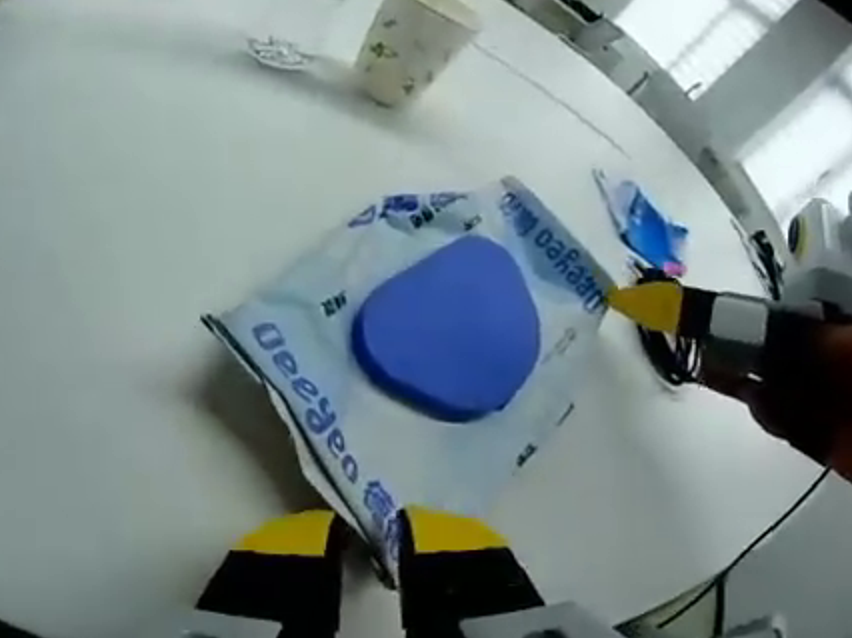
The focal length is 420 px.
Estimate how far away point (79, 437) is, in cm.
10.8
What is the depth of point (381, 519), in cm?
12.5
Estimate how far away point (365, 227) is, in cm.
19.1
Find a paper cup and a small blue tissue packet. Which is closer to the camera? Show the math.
Paper cup: pixel (425, 27), depth ~ 20.0 cm
Small blue tissue packet: pixel (359, 357), depth ~ 16.0 cm
Comparison: 16.0 < 20.0
Answer: small blue tissue packet
